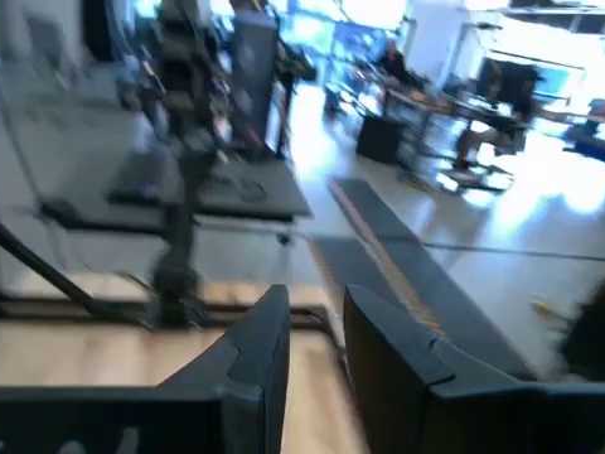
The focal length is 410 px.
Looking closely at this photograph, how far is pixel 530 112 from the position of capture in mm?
4999

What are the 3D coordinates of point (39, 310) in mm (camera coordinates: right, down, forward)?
(-550, 175, 823)

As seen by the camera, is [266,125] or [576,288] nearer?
[266,125]

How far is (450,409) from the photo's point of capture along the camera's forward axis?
0.058 m

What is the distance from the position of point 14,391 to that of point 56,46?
5062mm

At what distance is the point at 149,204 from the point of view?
1224 mm

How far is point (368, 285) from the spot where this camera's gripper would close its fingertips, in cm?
280.1

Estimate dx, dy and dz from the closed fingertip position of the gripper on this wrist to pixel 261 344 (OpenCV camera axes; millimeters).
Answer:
(-12, 1, -38)

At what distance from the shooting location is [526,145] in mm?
5327

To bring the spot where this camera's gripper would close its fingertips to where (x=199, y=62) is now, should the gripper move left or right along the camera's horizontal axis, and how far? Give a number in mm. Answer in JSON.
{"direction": "left", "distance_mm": 161}

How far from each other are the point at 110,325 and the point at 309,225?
268.8 centimetres

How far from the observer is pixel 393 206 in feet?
14.215

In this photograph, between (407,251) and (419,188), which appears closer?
(407,251)

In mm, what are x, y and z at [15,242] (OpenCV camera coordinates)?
(-532, 29, 728)

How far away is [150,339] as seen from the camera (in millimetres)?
841

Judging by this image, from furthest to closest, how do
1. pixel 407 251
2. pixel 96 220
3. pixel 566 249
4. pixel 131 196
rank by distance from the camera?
pixel 566 249, pixel 407 251, pixel 131 196, pixel 96 220

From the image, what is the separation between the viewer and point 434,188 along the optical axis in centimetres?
516.5

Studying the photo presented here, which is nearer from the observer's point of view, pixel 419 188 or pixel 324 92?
pixel 419 188

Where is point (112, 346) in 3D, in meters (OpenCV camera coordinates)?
(-0.384, 0.241, 0.804)

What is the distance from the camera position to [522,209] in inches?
199.92

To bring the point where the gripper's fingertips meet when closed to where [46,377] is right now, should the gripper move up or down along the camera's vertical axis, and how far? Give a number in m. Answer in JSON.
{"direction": "down", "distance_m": 0.251}

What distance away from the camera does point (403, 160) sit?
563.9 centimetres

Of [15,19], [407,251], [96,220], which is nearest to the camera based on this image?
[96,220]

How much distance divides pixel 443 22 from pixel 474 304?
4235 millimetres

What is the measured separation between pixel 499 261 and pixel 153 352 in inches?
138.79

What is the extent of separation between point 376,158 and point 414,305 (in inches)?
131.51

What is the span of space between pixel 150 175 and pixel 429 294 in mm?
2207
